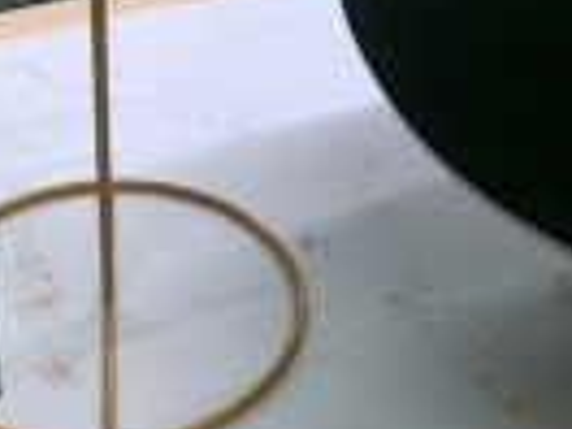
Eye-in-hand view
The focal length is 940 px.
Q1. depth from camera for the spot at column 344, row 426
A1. Approximately 34.2 cm.

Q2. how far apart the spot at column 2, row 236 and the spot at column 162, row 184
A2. Approximately 7.7 cm.

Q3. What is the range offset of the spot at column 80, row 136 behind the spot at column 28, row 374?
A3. Approximately 12.8 cm.

